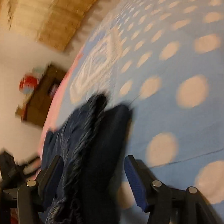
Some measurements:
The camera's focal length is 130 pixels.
**Question:** Less than 0.8 metres from the camera: is that where the spot at pixel (0, 125) is? Write 1 for yes and 0 for no.
**Answer:** 0

**Question:** What's the camera depth reading for the spot at pixel (34, 63)? Roughly is fine.
**Answer:** 2.3 metres

**Question:** Please estimate how far the spot at pixel (34, 63) lies from the spot at pixel (82, 31). Roughly is fine.
**Answer:** 1.3 metres

**Question:** How far from the camera would you say the spot at pixel (82, 31) is? Roughly is fine.
**Answer:** 1.9 metres

